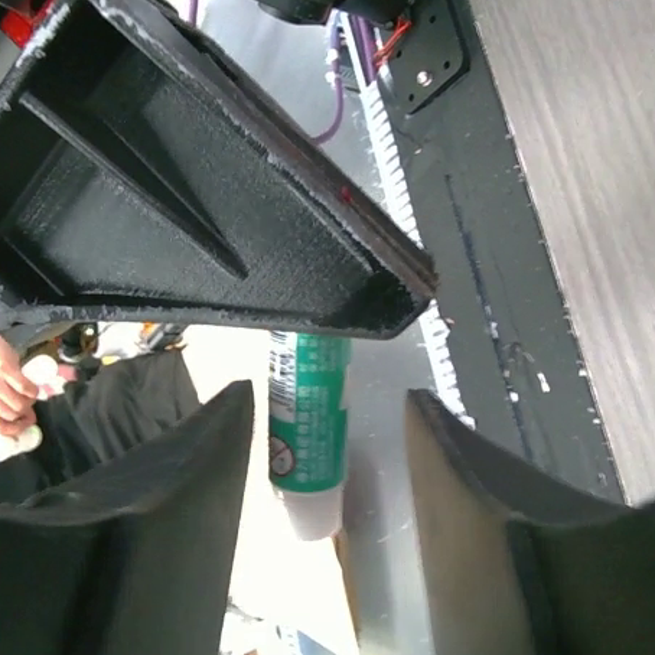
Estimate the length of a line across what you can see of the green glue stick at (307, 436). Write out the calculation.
Actual span ≈ 1.7 cm
Edge pixels: (270, 435), (345, 438)
Apparent span = √((345 - 270)² + (438 - 435)²) = 75 px
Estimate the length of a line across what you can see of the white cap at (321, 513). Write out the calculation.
Actual span ≈ 1.2 cm
Edge pixels: (289, 515), (341, 512)
Apparent span = √((341 - 289)² + (515 - 512)²) = 52 px
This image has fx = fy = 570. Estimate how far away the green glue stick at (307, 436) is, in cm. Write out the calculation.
Distance from the camera = focal length × actual span / apparent span = 570 × 1.7 / 75 = 12.9 cm
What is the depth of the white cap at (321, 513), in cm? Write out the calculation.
Distance from the camera = focal length × actual span / apparent span = 570 × 1.2 / 52 = 13.2 cm
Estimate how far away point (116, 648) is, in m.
0.066
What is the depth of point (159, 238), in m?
0.111
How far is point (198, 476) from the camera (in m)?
0.093
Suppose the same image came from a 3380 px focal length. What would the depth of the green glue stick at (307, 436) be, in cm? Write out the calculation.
Distance from the camera = focal length × actual span / apparent span = 3380 × 1.7 / 75 = 76.6 cm
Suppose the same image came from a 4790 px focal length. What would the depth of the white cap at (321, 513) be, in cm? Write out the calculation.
Distance from the camera = focal length × actual span / apparent span = 4790 × 1.2 / 52 = 110.5 cm
